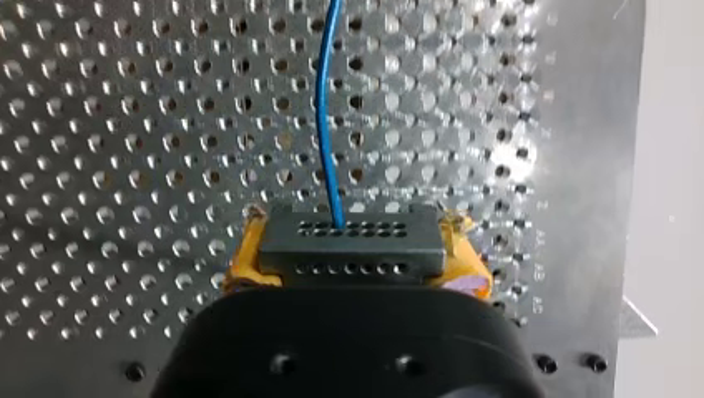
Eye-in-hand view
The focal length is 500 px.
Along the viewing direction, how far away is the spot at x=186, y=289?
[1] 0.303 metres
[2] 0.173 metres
[1] 0.303 metres
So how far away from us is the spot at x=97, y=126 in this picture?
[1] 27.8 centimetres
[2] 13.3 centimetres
[1] 27.8 centimetres
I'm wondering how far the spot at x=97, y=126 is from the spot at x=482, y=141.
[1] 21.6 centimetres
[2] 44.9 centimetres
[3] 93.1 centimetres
[1] 21.6 centimetres
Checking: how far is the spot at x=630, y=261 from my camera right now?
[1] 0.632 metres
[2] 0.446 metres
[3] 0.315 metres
[3] 0.315 metres
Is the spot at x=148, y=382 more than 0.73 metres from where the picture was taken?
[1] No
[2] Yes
[1] No
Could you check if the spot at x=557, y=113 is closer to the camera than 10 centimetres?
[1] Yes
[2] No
[2] No
